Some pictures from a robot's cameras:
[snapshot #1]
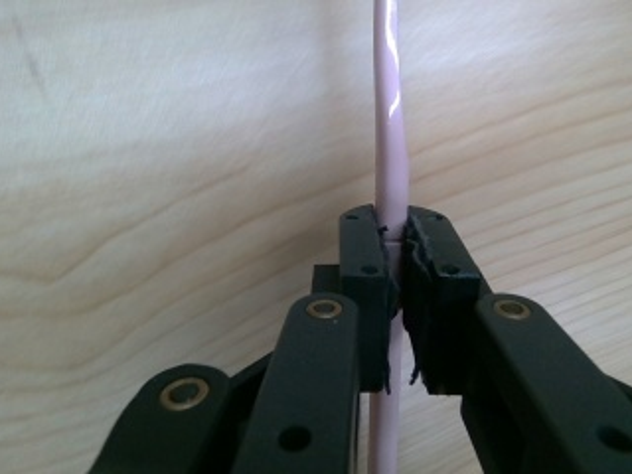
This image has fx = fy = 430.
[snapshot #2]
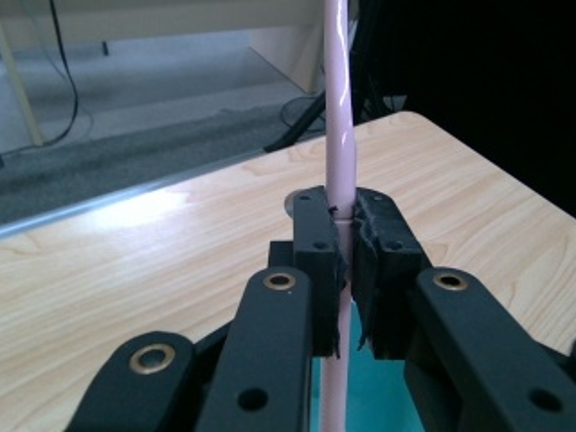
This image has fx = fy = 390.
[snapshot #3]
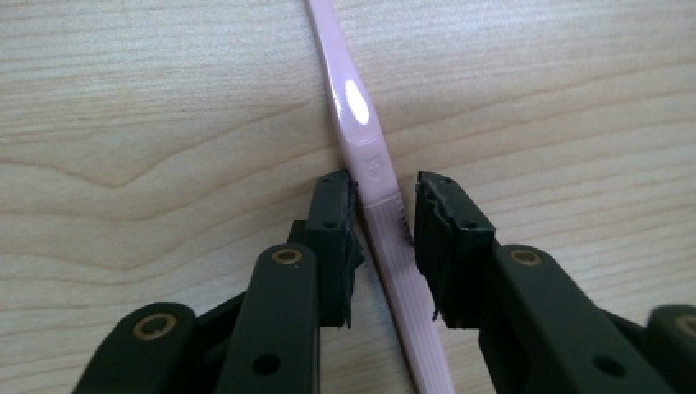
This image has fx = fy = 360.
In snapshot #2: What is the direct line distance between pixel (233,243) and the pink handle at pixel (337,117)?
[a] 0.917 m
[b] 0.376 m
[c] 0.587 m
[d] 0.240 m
d
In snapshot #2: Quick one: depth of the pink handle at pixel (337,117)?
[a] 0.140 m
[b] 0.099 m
b
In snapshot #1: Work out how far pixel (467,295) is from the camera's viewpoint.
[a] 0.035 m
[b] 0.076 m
b
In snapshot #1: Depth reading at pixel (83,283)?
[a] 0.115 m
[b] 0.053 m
a
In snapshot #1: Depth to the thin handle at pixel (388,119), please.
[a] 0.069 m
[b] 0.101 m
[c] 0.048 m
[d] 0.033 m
b
